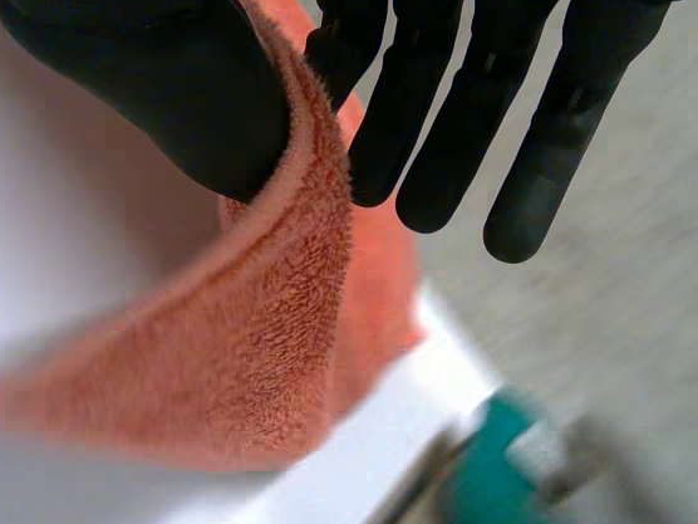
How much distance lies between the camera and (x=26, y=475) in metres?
0.166

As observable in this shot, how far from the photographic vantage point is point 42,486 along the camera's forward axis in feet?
0.547

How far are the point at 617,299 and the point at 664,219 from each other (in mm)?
95

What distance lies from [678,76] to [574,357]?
1.007ft

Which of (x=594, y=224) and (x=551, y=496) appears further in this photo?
(x=594, y=224)

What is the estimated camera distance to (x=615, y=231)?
0.507 meters

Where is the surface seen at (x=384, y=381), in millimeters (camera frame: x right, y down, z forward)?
(26, 86, 359)

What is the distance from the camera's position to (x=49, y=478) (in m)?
0.170

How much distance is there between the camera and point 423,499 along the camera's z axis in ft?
0.816

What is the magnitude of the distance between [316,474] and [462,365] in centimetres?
27.7

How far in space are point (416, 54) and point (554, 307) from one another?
0.478 meters

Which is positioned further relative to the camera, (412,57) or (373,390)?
(373,390)

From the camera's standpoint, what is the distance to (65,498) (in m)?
0.170

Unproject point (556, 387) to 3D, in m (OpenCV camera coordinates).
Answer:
(0.236, 0.142, 0.557)

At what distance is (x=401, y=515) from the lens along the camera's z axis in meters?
0.258

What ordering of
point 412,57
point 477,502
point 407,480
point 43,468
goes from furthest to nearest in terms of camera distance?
point 407,480 > point 477,502 > point 43,468 > point 412,57

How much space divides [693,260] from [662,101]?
16.3cm

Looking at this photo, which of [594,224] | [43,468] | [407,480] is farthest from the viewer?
[594,224]

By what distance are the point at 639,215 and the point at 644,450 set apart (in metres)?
0.259

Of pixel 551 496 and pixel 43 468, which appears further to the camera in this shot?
pixel 551 496

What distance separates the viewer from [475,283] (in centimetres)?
57.0

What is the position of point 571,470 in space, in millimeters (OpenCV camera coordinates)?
(117, 109, 258)

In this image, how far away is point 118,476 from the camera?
0.604 ft
